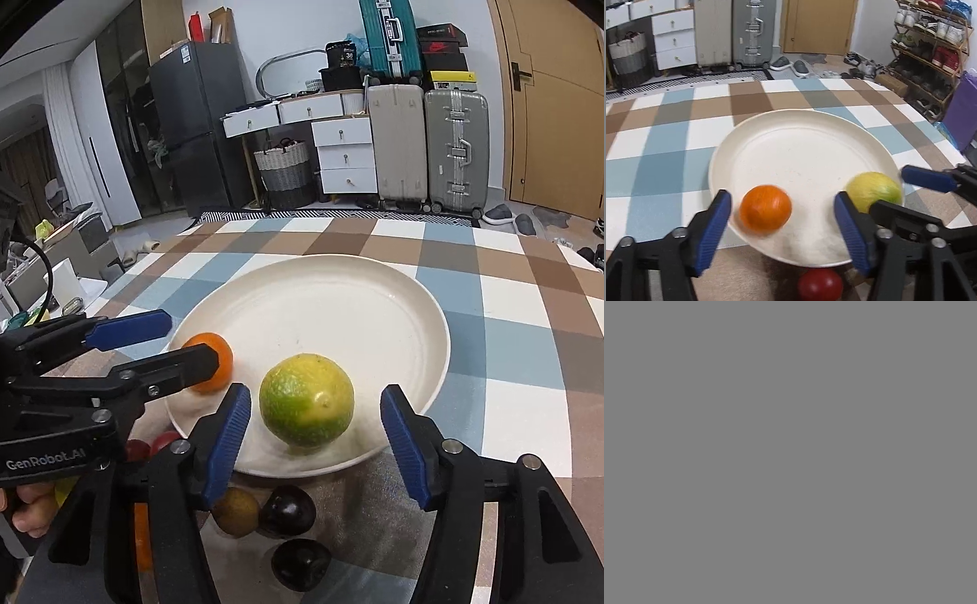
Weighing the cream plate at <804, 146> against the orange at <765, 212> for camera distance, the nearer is the orange.
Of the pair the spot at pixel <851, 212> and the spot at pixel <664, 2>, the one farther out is the spot at pixel <664, 2>.
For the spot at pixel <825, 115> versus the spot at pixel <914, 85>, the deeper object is the spot at pixel <914, 85>.
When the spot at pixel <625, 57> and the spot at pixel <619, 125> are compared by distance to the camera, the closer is the spot at pixel <619, 125>.
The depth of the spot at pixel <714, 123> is 29.6 centimetres.
